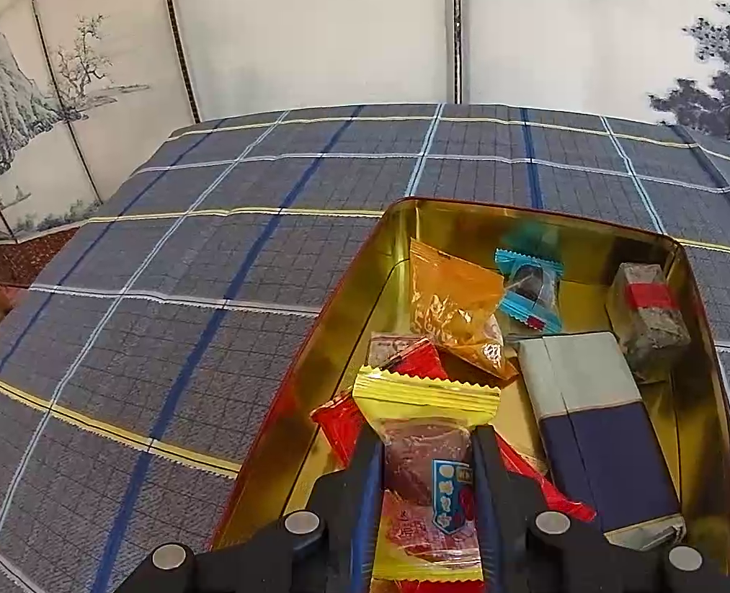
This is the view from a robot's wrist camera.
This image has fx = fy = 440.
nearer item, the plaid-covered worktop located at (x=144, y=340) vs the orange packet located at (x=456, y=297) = the orange packet
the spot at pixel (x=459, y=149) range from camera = 0.423 m
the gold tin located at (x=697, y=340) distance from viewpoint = 0.167 m
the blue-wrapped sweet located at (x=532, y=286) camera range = 0.229 m
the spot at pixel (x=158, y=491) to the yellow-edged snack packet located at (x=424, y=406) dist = 0.161 m
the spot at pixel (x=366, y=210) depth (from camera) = 0.353 m
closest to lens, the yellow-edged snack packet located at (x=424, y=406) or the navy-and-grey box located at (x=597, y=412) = the yellow-edged snack packet
